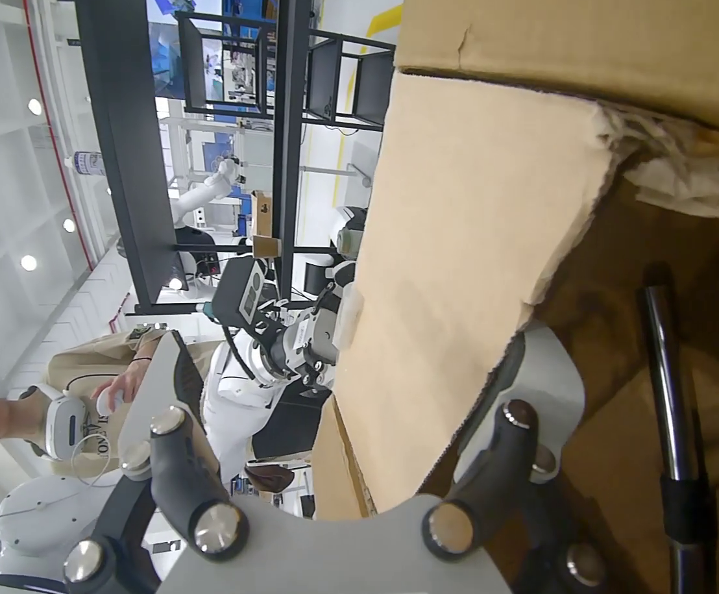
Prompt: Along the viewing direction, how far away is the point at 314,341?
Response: 31 cm

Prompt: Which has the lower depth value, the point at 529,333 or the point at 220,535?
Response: the point at 220,535

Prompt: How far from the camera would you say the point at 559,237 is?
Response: 8 cm

